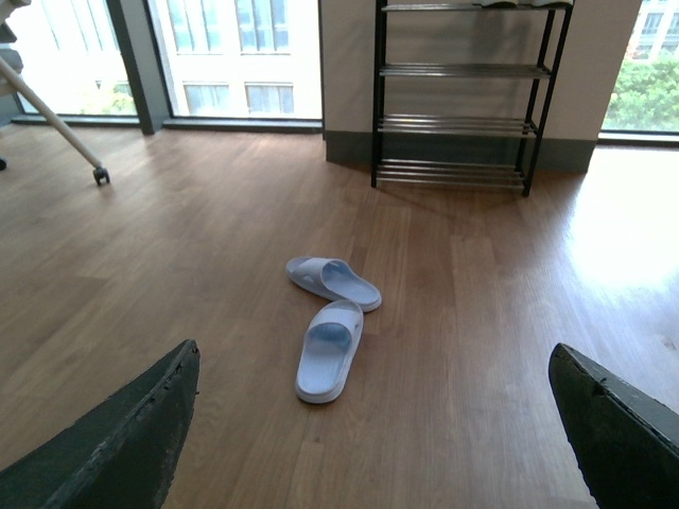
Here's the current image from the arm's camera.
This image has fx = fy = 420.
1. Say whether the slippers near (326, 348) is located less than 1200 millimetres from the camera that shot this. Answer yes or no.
yes
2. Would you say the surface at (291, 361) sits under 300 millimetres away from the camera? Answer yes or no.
no
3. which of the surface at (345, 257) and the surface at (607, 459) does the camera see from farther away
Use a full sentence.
Between the surface at (345, 257) and the surface at (607, 459), the one lying at greater depth is the surface at (345, 257).
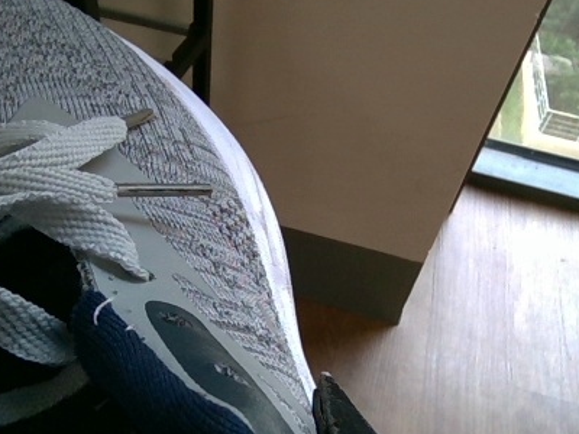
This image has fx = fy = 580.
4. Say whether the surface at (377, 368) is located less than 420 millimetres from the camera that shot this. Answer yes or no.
no
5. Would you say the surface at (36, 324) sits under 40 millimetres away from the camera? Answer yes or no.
no
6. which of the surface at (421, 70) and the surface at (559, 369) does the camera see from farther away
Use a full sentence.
Between the surface at (421, 70) and the surface at (559, 369), the one lying at greater depth is the surface at (559, 369).
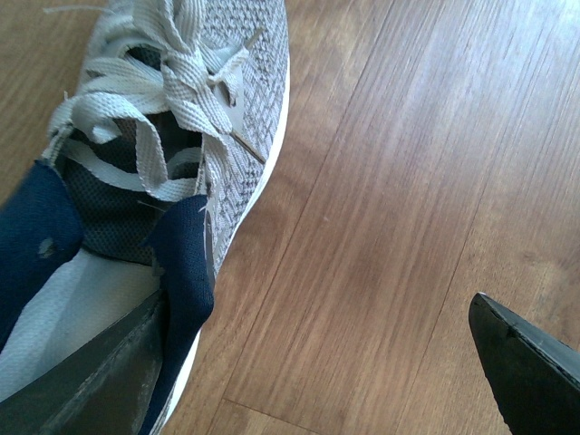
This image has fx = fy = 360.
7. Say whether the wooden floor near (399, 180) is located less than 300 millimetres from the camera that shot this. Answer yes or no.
yes
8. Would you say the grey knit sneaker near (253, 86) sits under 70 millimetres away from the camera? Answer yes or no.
no
